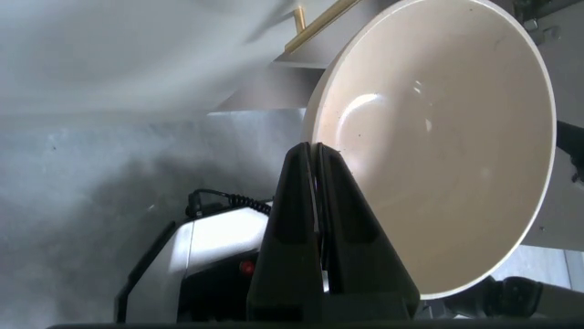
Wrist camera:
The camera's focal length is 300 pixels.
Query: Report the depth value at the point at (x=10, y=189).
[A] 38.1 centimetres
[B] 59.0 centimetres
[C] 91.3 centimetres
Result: B
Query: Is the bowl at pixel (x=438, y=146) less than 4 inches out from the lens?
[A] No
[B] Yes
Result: A
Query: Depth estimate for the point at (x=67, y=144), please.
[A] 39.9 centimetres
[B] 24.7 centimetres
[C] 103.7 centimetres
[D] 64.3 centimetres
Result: D
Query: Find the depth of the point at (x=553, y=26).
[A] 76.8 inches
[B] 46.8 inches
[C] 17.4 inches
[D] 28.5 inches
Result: C
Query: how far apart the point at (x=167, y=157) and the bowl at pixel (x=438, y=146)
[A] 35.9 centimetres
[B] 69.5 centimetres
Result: B
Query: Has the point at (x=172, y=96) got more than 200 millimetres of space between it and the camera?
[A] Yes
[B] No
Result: A
